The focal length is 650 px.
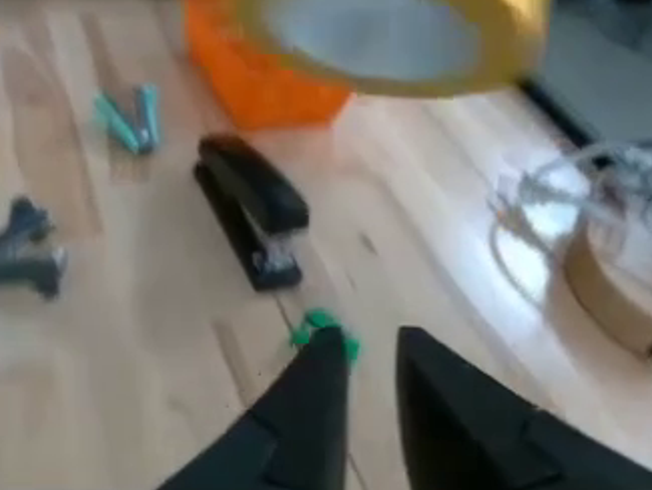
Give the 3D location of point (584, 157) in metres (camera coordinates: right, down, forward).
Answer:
(0.217, -0.073, 0.548)

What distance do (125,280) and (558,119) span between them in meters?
0.469

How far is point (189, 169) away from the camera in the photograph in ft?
1.544

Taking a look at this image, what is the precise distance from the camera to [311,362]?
0.296 feet

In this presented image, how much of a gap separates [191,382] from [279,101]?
0.818ft

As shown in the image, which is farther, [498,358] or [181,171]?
[181,171]

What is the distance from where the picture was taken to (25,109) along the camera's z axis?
0.474 meters

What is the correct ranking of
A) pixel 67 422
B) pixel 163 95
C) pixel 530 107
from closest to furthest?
pixel 67 422 < pixel 163 95 < pixel 530 107

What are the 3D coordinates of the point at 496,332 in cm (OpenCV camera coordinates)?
(11.3, 5.8, 43.1)

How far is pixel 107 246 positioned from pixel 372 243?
0.178 m

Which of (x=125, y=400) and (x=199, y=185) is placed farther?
(x=199, y=185)

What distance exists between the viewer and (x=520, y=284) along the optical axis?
0.472 m

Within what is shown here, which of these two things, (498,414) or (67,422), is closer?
(498,414)

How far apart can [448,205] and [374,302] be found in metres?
0.133

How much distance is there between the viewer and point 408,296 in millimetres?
435

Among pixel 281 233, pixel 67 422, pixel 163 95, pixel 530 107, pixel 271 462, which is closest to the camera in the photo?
pixel 271 462

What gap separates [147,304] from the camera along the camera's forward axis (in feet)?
1.235

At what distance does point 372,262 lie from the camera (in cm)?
44.9

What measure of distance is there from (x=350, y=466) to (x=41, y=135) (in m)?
0.312

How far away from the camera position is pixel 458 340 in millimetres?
418

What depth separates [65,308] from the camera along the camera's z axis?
0.360 meters

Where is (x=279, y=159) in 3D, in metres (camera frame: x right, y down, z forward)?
(-0.036, -0.066, 0.505)

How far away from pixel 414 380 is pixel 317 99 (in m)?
0.453
